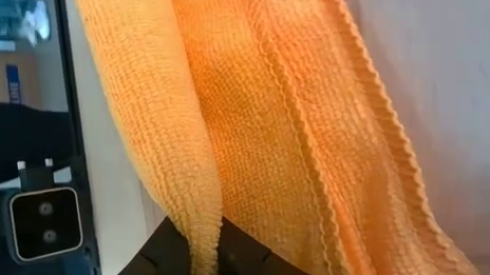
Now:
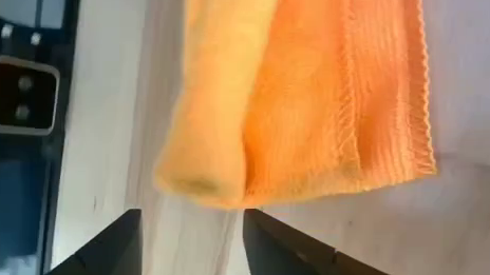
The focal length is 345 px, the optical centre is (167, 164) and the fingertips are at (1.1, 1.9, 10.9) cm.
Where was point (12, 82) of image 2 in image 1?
[32, 213]
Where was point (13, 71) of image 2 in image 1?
[32, 200]
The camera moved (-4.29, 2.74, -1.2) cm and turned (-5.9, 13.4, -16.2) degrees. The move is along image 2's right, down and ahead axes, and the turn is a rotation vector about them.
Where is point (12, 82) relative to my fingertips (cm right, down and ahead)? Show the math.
Match in image 1: (32, 213)
Lens distortion: small
Without the rotation = (32, 213) rotated by (5.9, -13.4, 16.2) degrees = (-75, 125)
Shift in x = -75 − 12 = -87 px
Pixels from centre = -75 − 167 = -242 px
Depth = (focal length × move right − pixels from centre × move ahead) / shift = (345 × (-4.29) − (-242) × (-1.2)) / (-87) = (-1480.05 − 290.4) / (-87) = -1770.45 / (-87) = 20.4 cm
Right of the camera = (x − centre x) × depth / focal length = (12 − 167) × 20.4 / 345 = -9.2 cm
Down from the camera = (y − centre y) × depth / focal length = (82 − 164) × 20.4 / 345 = -4.8 cm
From the fingertips = (right, down, depth) − fingertips = (-9.2, -4.8, 20.4) − (1.1, 1.9, 10.9) = (-10.3, -6.7, 9.5) cm
Between the fingers? no
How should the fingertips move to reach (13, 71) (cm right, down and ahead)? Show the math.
Match in image 1: (32, 200)
Lens distortion: small
Without the rotation = (32, 200) rotated by (5.9, -13.4, 16.2) degrees = (-72, 110)
Shift in x = -72 − 13 = -85 px
Pixels from centre = -72 − 167 = -239 px
Depth = (focal length × move right − pixels from centre × move ahead) / shift = (345 × (-4.29) − (-239) × (-1.2)) / (-85) = (-1480.05 − 286.8) / (-85) = -1766.85 / (-85) = 20.8 cm
Right of the camera = (x − centre x) × depth / focal length = (13 − 167) × 20.8 / 345 = -9.3 cm
Down from the camera = (y − centre y) × depth / focal length = (71 − 164) × 20.8 / 345 = -5.6 cm
From the fingertips = (right, down, depth) − fingertips = (-9.3, -5.6, 20.8) − (1.1, 1.9, 10.9) = (-10.4, -7.5, 9.9) cm
Between the fingers? no
